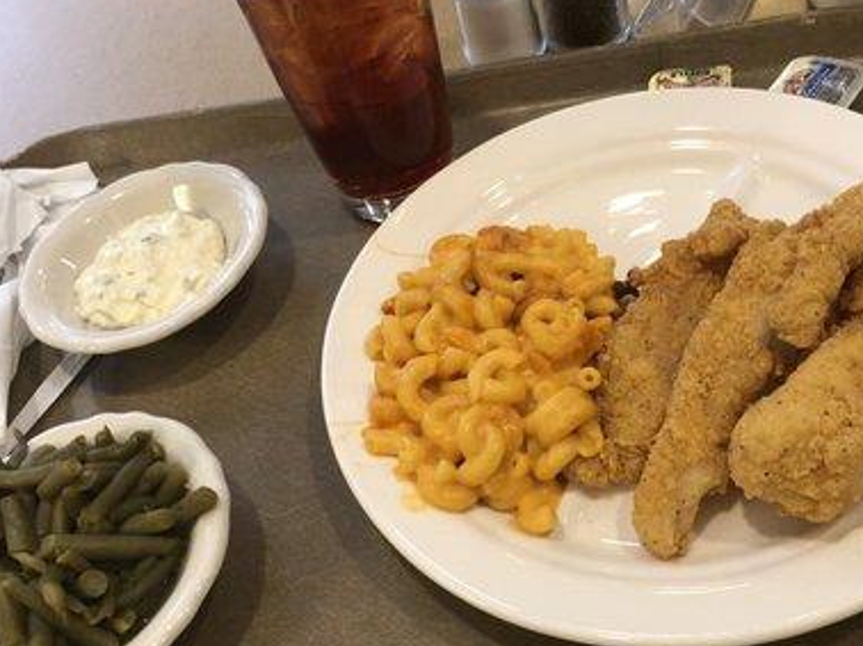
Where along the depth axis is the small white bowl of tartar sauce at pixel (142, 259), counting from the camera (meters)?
Estimated at 0.648 meters.
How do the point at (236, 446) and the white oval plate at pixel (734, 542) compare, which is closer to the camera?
It looks like the white oval plate at pixel (734, 542) is nearer.
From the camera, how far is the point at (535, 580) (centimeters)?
Close to 50.1 centimeters.
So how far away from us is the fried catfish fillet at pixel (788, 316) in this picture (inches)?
Somewhere near 20.5 inches.
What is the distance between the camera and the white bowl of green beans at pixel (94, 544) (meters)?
Close to 0.522 meters.
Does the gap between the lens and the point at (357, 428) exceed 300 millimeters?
Yep.
